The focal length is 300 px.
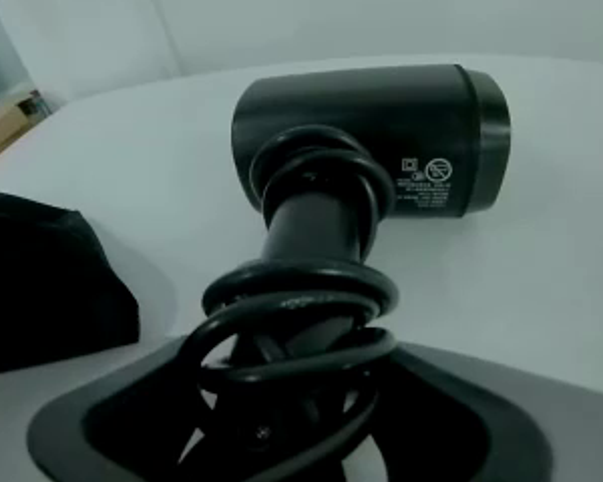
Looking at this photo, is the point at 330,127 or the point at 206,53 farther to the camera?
the point at 206,53

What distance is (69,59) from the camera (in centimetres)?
44.9

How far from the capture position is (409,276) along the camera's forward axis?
0.144 m

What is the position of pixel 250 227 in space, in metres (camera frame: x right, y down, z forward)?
(-0.030, -0.007, 0.179)

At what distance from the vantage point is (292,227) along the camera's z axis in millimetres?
106

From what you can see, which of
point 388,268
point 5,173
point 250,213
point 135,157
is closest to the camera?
point 388,268

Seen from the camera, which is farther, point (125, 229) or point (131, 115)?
point (131, 115)

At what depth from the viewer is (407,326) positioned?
129 mm

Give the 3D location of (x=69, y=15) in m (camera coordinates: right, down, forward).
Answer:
(-0.435, -0.407, 0.377)

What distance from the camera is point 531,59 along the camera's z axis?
0.277m

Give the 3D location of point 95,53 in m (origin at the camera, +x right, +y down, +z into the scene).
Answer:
(-0.398, -0.350, 0.441)

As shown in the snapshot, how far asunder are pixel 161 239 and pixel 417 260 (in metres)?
0.153

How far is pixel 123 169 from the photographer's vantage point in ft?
0.859

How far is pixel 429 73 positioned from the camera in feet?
0.390

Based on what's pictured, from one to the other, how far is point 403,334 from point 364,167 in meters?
0.072

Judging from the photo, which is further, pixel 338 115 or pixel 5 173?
pixel 5 173

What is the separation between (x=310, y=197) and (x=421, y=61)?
1.030 ft

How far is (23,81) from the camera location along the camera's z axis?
0.868m

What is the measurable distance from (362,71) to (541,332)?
0.138m

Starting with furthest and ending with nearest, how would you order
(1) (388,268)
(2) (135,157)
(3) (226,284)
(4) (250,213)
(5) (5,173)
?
(5) (5,173) → (2) (135,157) → (4) (250,213) → (1) (388,268) → (3) (226,284)

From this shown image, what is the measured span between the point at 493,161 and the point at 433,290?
6.3 centimetres

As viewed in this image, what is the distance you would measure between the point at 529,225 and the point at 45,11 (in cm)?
78.2

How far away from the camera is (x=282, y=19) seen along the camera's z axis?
0.373m
